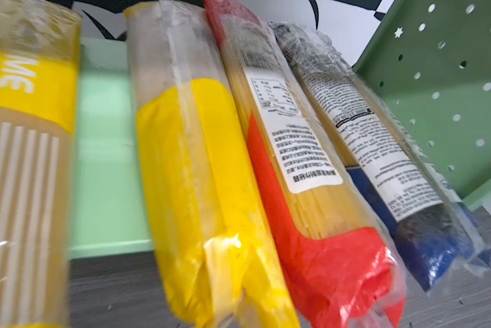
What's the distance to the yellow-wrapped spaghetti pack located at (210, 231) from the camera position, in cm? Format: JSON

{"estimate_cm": 13}

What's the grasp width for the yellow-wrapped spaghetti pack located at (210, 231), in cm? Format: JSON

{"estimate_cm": 6}

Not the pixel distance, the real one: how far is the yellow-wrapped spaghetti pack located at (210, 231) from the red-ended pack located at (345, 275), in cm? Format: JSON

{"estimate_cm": 7}

